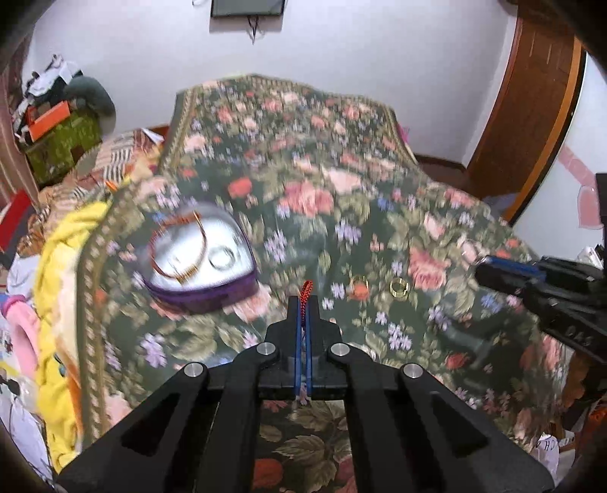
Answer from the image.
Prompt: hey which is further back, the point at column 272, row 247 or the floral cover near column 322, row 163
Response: the floral cover near column 322, row 163

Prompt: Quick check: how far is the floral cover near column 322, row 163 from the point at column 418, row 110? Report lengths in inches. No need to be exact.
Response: 66 in

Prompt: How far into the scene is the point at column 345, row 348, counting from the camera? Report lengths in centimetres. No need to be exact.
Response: 8 cm

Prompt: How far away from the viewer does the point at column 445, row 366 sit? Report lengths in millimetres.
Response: 165 mm

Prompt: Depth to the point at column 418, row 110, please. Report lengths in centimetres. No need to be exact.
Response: 143 cm

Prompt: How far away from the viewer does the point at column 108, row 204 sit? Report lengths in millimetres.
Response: 250 mm

